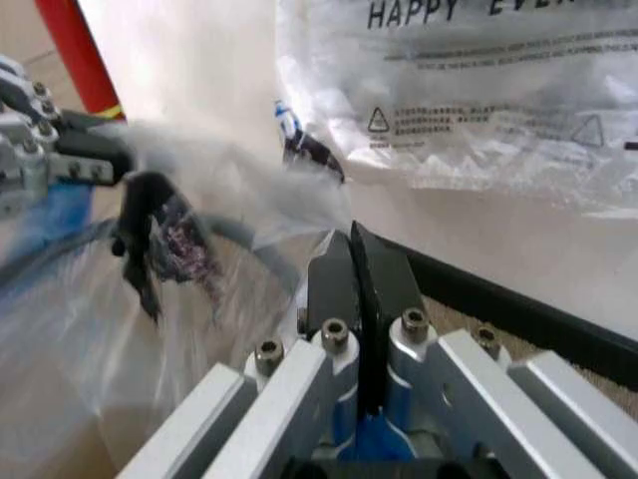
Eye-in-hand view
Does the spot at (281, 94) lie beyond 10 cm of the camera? Yes
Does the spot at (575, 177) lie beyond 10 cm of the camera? Yes
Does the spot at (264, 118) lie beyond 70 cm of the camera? No
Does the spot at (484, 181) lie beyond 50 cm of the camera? No
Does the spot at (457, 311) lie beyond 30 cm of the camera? Yes
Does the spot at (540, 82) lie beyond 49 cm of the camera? No
